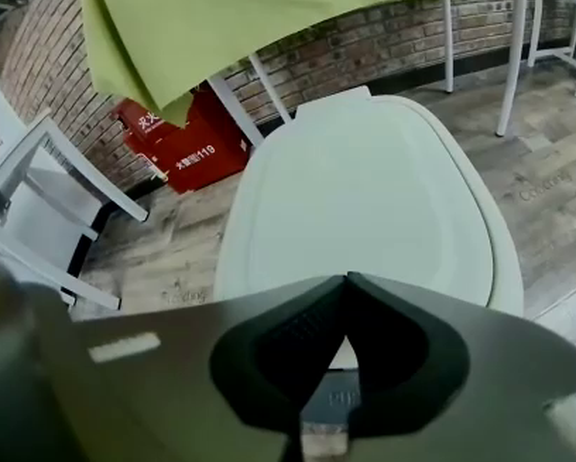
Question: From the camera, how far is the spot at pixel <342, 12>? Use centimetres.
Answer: Approx. 15.8 cm.

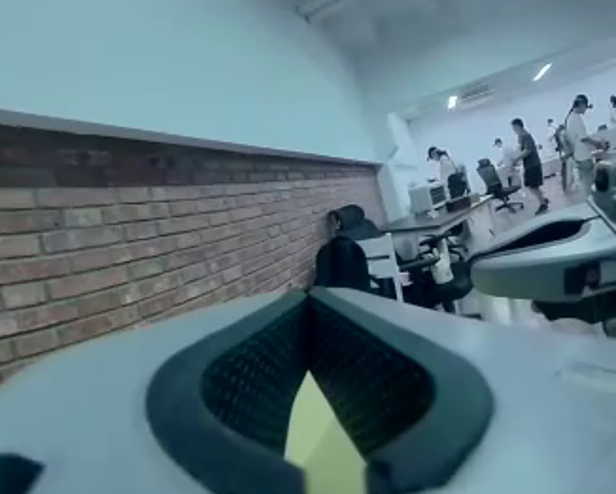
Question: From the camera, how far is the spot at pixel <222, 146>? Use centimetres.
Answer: Approx. 104.8 cm.

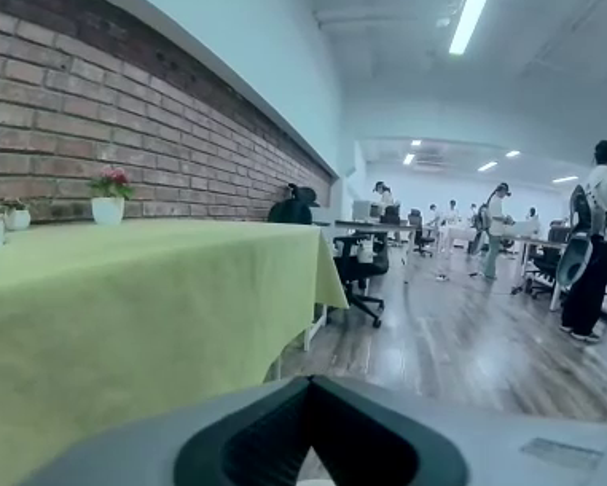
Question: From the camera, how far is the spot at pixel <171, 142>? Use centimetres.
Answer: Approx. 83.1 cm.

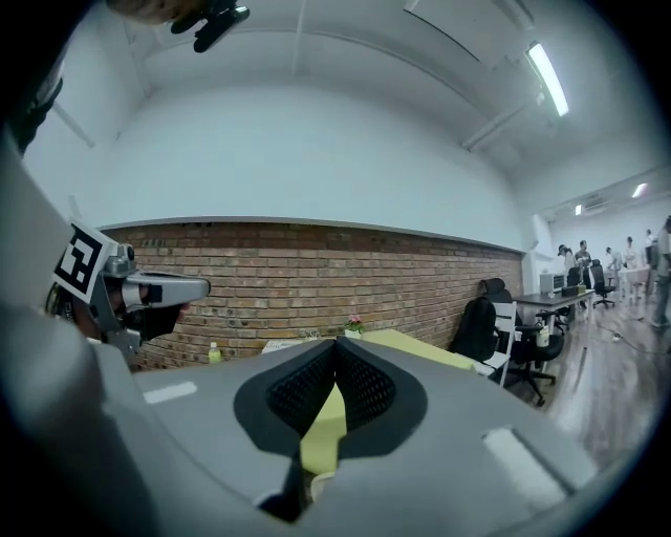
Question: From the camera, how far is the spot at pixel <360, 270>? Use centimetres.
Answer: Approx. 100.8 cm.

